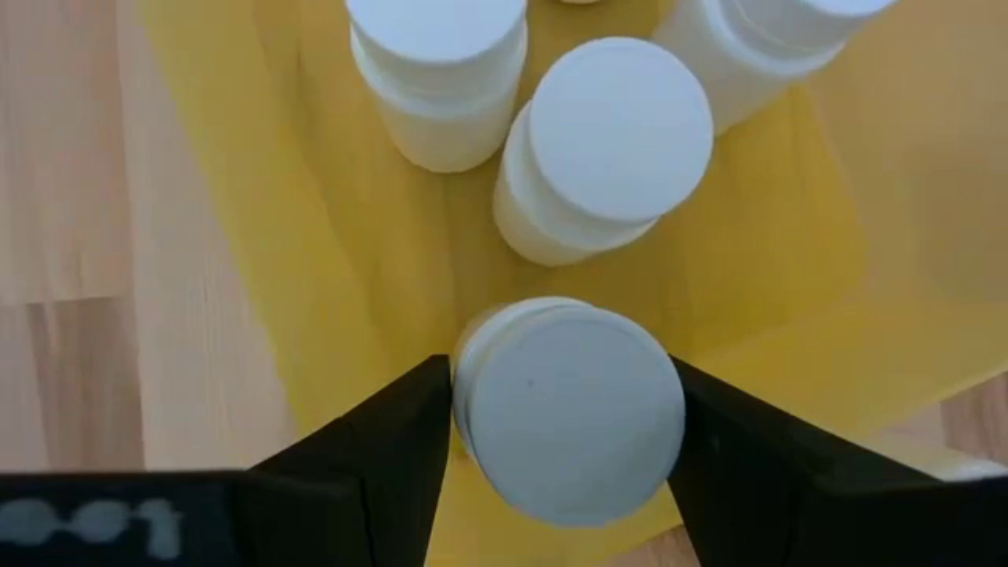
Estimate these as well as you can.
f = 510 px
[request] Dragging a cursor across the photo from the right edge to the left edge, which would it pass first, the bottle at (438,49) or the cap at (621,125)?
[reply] the cap
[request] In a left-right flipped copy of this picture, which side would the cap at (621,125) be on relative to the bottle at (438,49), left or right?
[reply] left
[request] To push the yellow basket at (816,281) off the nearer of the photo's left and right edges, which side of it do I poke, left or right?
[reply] left
